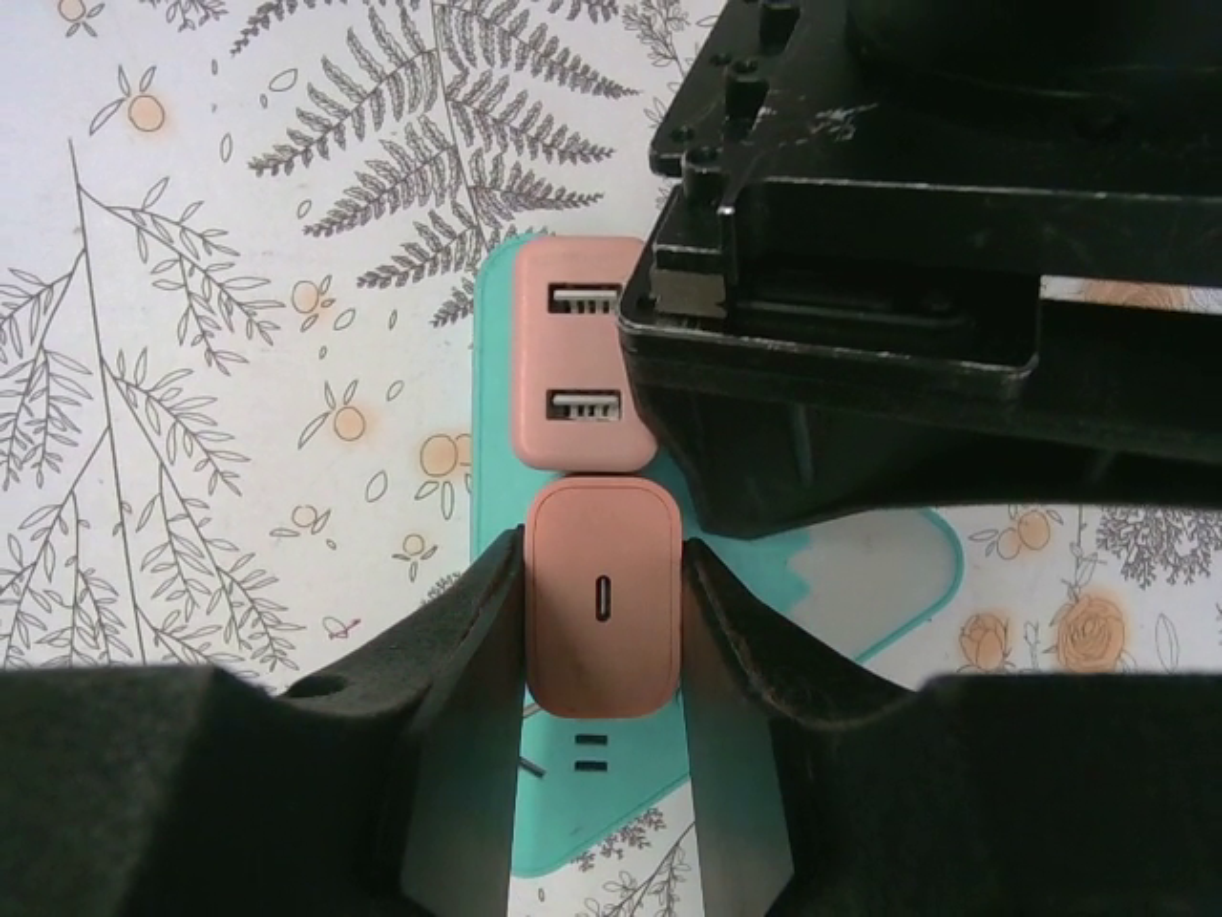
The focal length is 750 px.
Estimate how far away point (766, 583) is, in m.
0.178
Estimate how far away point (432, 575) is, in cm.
20.1
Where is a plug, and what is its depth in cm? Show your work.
Position in the image: (575, 421)
Endpoints: (583, 237), (583, 470)
Apparent span = 470 − 237 = 233 px
Physical span ≈ 3.9 cm
Depth = focal length × physical span / apparent span = 750 × 3.9 / 233 = 12.6 cm
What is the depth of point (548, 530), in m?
0.129
